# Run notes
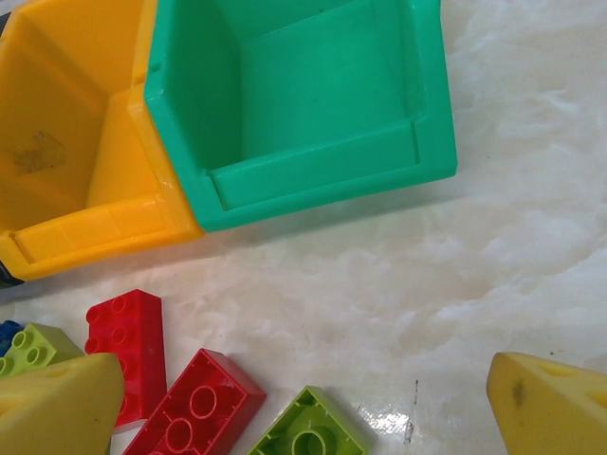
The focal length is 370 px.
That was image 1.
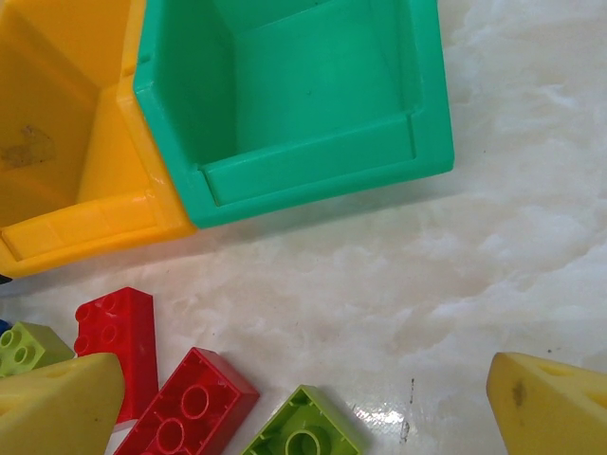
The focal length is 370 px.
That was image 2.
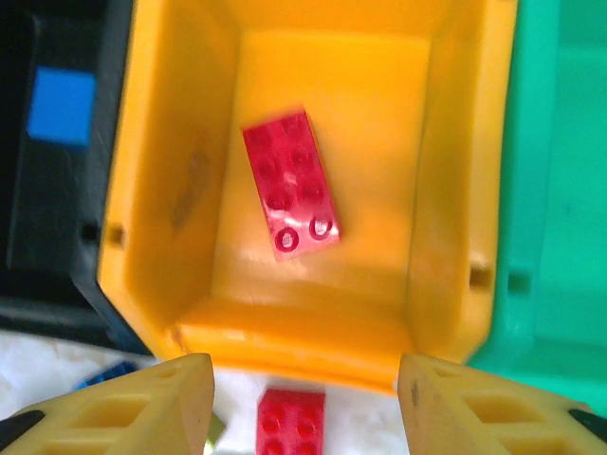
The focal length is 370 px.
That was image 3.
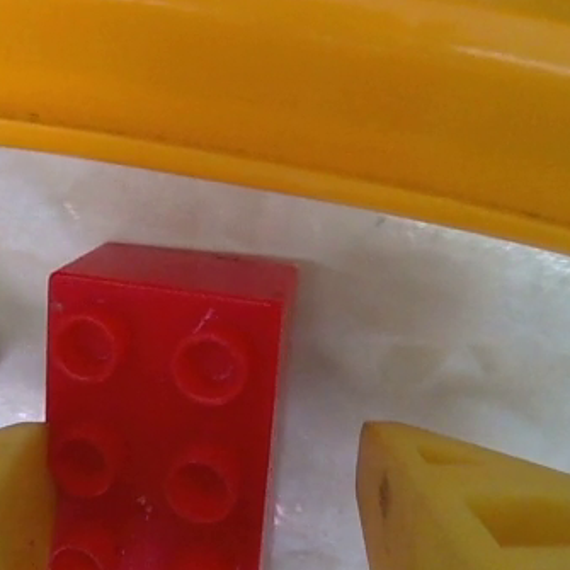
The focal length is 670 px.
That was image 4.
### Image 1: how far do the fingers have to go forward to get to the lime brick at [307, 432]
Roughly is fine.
Close to 1 inch.

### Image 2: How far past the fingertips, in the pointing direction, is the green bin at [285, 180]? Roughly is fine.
The green bin at [285, 180]: 4 inches.

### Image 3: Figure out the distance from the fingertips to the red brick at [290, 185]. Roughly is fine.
The fingertips are 4 inches from the red brick at [290, 185].

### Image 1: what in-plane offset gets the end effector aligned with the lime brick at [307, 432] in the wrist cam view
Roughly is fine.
That's 0 inches right and 2 inches down.

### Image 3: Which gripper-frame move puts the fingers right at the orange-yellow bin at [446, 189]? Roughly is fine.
Estimate: 2 inches right, 1 inch up and 2 inches forward.

